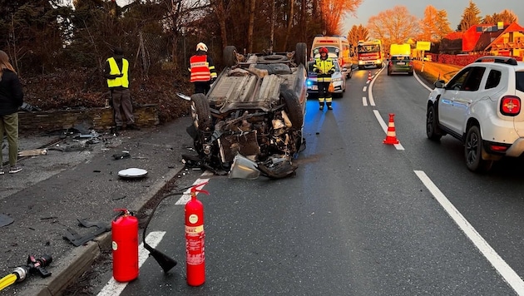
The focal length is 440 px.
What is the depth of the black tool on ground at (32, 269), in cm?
362.1
